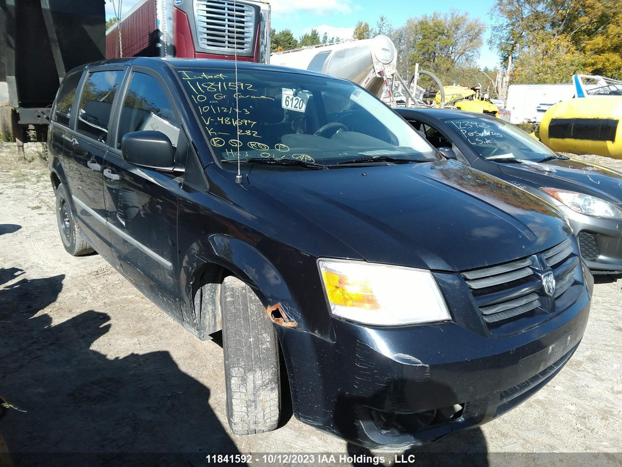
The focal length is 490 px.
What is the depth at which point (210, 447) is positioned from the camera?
7.80 feet

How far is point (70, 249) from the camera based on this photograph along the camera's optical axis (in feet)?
16.0

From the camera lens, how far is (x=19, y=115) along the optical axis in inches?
322

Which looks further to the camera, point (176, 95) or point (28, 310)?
point (28, 310)

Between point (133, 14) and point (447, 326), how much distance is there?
10.2m

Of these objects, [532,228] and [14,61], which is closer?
[532,228]

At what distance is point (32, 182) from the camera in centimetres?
830

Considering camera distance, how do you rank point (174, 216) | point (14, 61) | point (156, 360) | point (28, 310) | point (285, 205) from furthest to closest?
point (14, 61), point (28, 310), point (156, 360), point (174, 216), point (285, 205)

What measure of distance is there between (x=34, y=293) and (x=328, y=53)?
37.9 ft

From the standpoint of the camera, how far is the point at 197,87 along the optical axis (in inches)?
114

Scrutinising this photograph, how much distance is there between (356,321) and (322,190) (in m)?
0.75

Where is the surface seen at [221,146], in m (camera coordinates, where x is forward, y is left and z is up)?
(2.60, 0.48, 0.46)

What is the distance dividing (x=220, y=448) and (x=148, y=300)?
184 cm

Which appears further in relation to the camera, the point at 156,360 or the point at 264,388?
the point at 156,360

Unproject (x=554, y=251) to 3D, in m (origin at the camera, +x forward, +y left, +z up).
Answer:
(2.41, -1.20, -0.09)

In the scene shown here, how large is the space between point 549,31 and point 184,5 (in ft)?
119

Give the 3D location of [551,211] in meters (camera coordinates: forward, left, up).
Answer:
(2.74, -1.35, 0.12)

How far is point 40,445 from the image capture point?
7.70 ft

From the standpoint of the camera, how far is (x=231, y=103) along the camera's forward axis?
2.88 m

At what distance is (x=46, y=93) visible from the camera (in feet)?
28.5

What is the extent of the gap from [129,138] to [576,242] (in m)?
2.53

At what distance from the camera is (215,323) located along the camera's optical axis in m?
2.77

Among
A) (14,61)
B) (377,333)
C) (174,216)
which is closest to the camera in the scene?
(377,333)
